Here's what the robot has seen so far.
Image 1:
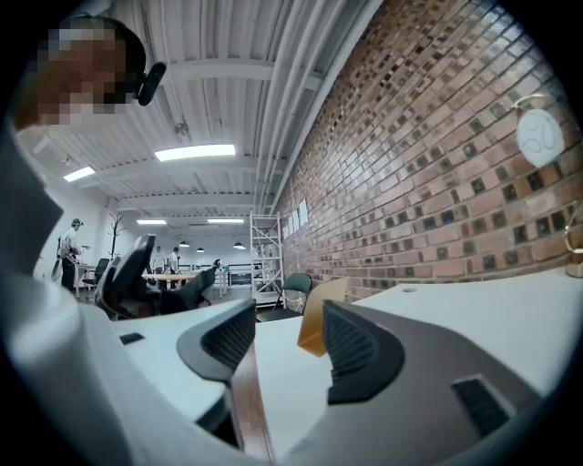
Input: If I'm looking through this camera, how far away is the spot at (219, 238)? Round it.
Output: 4.2 m
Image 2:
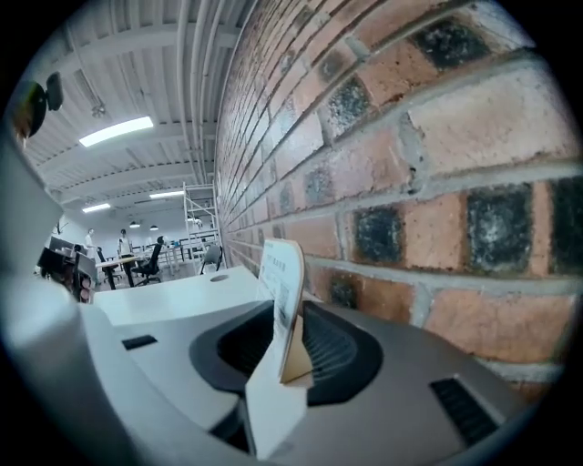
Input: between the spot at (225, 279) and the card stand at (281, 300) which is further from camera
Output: The spot at (225, 279)
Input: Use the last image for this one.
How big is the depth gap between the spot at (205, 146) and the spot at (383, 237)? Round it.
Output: 2.3 m
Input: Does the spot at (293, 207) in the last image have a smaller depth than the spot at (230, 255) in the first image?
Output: Yes
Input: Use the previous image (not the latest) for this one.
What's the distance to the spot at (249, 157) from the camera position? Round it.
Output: 2.4 m
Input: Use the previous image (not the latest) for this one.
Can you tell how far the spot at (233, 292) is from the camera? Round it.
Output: 3.6 m
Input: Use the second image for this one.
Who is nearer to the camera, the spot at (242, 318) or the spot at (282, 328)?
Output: The spot at (242, 318)
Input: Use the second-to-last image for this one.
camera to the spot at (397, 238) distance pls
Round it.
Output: 0.5 m
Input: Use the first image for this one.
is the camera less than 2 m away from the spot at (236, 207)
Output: No
